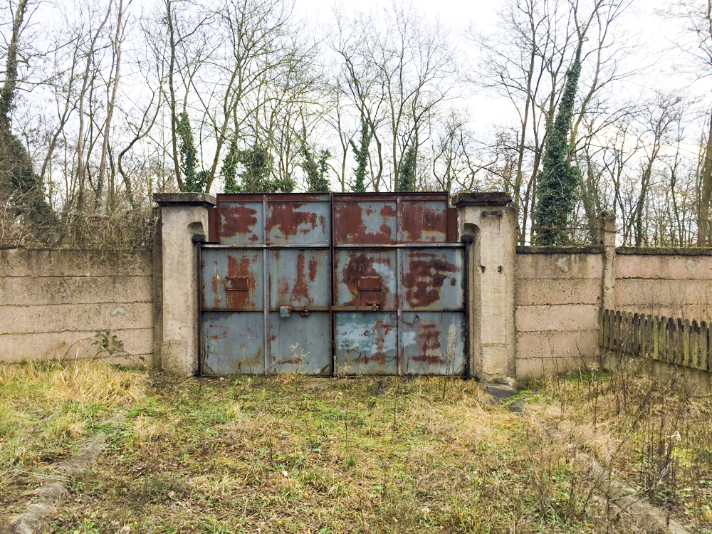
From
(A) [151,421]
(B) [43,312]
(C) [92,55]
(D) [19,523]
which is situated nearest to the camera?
(D) [19,523]

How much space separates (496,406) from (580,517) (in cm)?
277

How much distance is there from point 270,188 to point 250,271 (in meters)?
8.94

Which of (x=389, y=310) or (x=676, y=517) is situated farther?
(x=389, y=310)

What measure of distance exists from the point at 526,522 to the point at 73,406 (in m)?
4.80

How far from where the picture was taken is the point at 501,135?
62.1ft

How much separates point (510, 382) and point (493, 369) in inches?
12.3

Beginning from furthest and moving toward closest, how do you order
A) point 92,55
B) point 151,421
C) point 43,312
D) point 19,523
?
point 92,55, point 43,312, point 151,421, point 19,523

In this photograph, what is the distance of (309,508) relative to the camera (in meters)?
3.51

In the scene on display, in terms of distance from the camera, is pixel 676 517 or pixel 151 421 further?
pixel 151 421

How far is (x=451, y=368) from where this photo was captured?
7473 mm

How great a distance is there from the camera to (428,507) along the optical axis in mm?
3486

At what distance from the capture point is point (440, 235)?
7.53 meters

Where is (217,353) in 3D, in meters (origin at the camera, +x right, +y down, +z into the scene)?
(-2.15, 1.34, 7.51)

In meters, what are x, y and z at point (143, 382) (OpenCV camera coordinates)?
(-2.89, 1.57, 6.59)

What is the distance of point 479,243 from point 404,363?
2169 millimetres

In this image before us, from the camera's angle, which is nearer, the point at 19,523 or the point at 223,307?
the point at 19,523

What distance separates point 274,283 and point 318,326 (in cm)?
96

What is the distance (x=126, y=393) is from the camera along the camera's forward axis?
5.99 m

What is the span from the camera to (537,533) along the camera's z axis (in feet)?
10.3

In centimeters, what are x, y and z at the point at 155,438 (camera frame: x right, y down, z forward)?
(-196, 168, 475)

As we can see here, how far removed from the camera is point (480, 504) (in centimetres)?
341

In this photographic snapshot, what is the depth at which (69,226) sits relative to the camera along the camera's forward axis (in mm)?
7340
